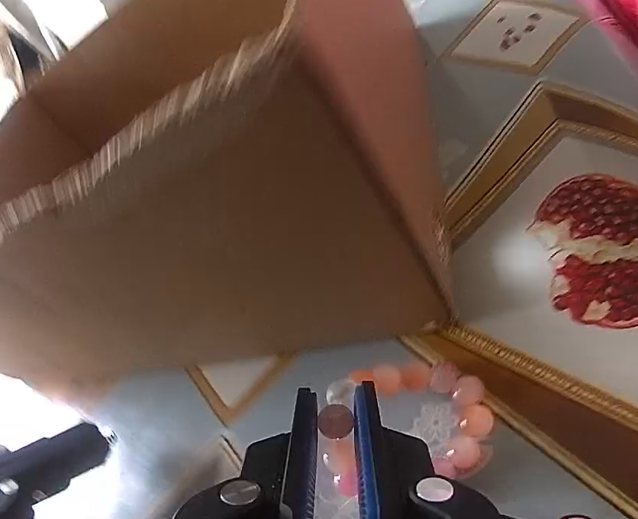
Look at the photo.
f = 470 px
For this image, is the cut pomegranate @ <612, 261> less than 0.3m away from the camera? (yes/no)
Yes
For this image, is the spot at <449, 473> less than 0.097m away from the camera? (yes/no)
No
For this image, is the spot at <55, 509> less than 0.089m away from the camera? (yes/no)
No
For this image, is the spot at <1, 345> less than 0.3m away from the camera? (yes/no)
Yes
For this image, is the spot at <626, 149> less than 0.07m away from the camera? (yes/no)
No
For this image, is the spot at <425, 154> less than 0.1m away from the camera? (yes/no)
No
